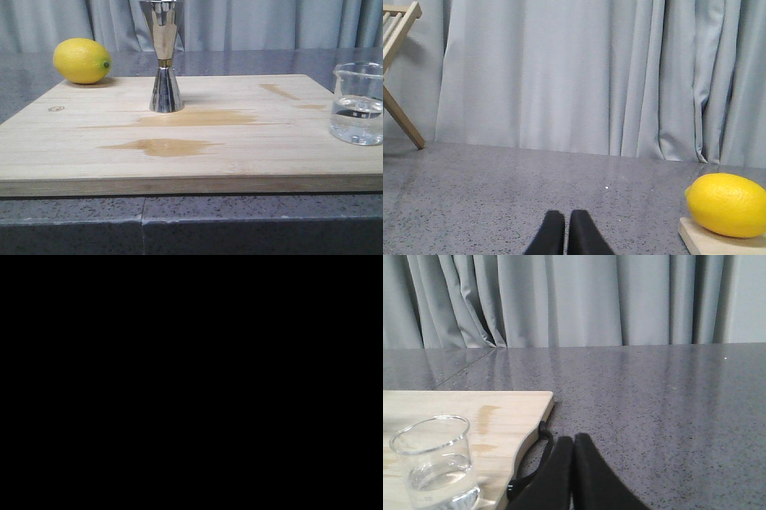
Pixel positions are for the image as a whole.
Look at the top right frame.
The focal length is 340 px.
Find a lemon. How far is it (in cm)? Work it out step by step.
Pixel: (733, 203)
Edge pixels: (728, 236), (737, 174)
Apparent span = √((737 − 728)² + (236 − 174)²) = 63 px
True span ≈ 6.4 cm
Depth = focal length × true span / apparent span = 340 × 6.4 / 63 = 34.5 cm
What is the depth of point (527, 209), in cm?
43.6
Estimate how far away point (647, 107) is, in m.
0.693
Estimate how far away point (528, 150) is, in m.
0.716
